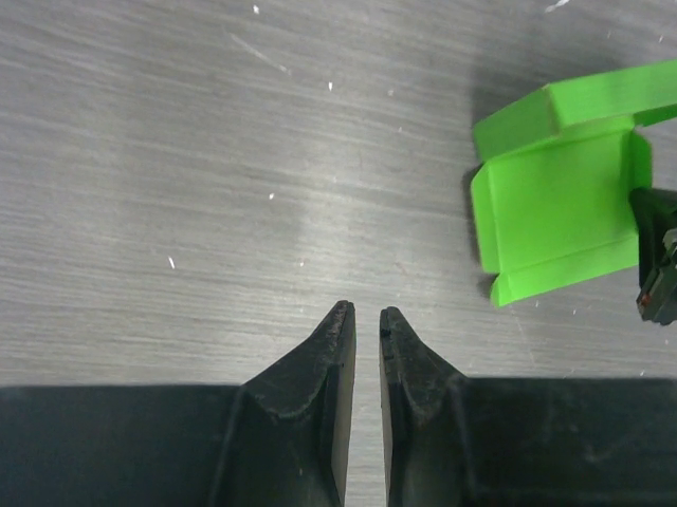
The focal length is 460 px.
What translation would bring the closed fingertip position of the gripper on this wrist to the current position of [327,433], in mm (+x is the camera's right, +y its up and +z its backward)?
(-10, -9, 79)

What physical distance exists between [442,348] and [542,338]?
0.080 metres

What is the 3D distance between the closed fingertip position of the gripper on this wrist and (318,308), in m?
0.150

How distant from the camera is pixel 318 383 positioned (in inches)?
3.12

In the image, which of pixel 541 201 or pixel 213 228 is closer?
pixel 213 228

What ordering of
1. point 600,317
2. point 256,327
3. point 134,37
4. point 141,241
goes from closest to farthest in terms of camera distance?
1. point 134,37
2. point 141,241
3. point 256,327
4. point 600,317

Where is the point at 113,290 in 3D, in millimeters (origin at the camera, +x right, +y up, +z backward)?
(-129, -22, -272)

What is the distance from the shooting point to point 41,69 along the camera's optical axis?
24.2cm

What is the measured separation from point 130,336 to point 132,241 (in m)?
0.058

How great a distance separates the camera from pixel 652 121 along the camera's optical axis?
29.8cm

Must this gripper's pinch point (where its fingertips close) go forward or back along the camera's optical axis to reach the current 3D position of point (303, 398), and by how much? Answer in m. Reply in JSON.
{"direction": "back", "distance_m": 0.080}

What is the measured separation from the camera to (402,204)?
0.290 m

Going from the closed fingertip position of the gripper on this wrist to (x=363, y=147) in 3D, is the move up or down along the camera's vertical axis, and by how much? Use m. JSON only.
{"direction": "up", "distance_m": 0.083}

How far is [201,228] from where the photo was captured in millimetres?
272

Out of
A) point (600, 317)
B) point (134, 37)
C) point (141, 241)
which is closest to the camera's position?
point (134, 37)

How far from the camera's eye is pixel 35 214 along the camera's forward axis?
0.256 m

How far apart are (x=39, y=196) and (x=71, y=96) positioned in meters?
0.056

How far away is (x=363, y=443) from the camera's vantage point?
32.4 centimetres

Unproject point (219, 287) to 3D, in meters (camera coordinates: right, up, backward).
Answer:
(-0.071, -0.021, -0.282)

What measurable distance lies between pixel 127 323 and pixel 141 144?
0.104 m

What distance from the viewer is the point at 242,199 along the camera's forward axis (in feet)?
0.895

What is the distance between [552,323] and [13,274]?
13.67 inches

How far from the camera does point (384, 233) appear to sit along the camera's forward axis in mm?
293

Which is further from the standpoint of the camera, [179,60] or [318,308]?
[318,308]

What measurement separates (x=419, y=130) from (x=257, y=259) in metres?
0.128

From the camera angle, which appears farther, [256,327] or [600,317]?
[600,317]

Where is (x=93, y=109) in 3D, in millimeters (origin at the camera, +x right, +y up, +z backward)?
(-128, 76, -250)
